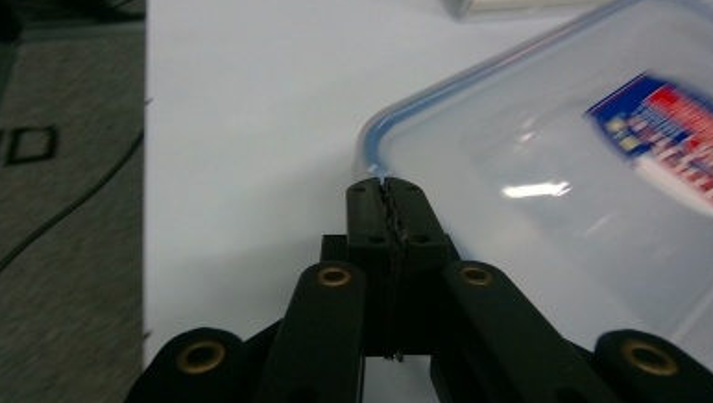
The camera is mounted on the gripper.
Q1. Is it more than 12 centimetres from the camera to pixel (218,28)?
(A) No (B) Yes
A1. (B)

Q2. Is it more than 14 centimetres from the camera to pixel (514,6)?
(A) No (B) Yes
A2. (B)

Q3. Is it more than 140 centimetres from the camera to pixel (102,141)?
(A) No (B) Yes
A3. (A)

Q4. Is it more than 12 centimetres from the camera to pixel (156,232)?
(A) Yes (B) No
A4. (A)

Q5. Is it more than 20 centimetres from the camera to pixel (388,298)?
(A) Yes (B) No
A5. (B)

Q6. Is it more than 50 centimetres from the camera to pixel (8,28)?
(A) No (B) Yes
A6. (B)

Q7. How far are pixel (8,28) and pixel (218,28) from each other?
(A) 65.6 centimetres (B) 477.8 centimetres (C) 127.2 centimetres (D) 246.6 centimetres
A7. (C)

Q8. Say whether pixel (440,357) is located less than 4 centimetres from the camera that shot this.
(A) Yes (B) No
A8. (B)

